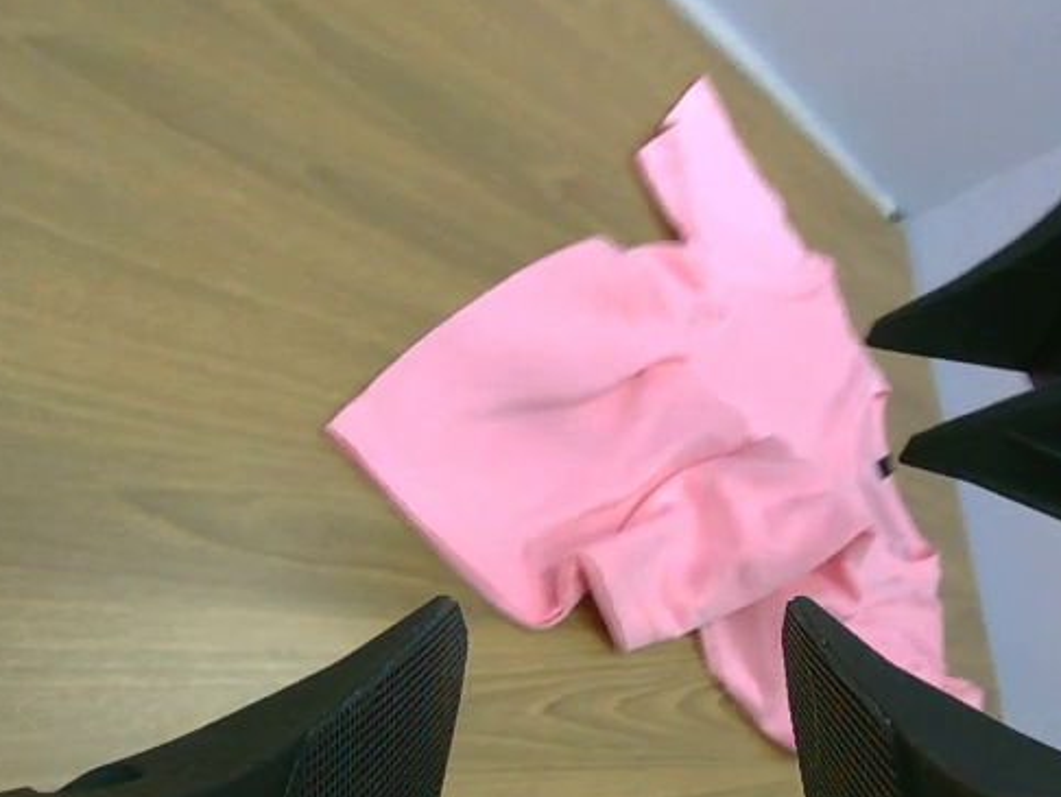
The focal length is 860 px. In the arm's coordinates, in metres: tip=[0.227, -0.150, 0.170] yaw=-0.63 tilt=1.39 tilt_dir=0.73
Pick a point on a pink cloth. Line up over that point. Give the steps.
Pink cloth: at (640, 431)
Going straight down, the gripper lands at: (194, 716)
Offset right in the picture ≈ 0.191 m
Offset up in the picture ≈ 0.171 m
Picture right, in the arm's axes = (cos(yaw), sin(yaw)) = (cos(-0.63), sin(-0.63)) = (0.808, -0.589)
Picture up, in the arm's axes = (-sin(yaw), cos(yaw)) = (0.589, 0.808)
Move = offset right × picture right + offset up × picture up = 0.191 × (0.808, -0.589) + 0.171 × (0.589, 0.808) = (0.255, 0.026) m
New position = tip + move = (0.227, -0.150) + (0.255, 0.026) = (0.482, -0.124) m
Distance to move = √(0.255² + 0.026²) = 0.256 m
Lined up before the move (within 0.02 m)? 0.256 ≥ 0.02, so no
